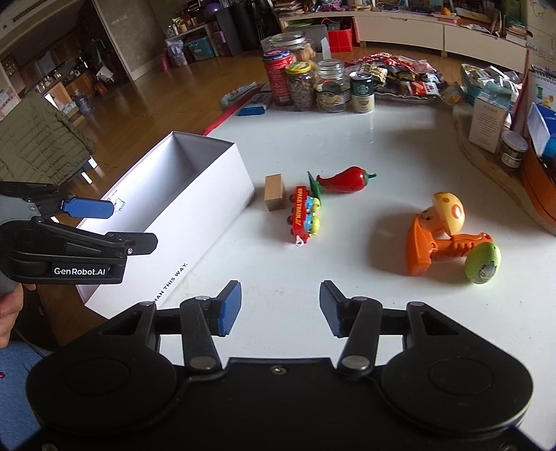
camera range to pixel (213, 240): 0.426 m
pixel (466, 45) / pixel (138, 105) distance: 3.089 m
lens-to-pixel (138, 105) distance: 2.219 m
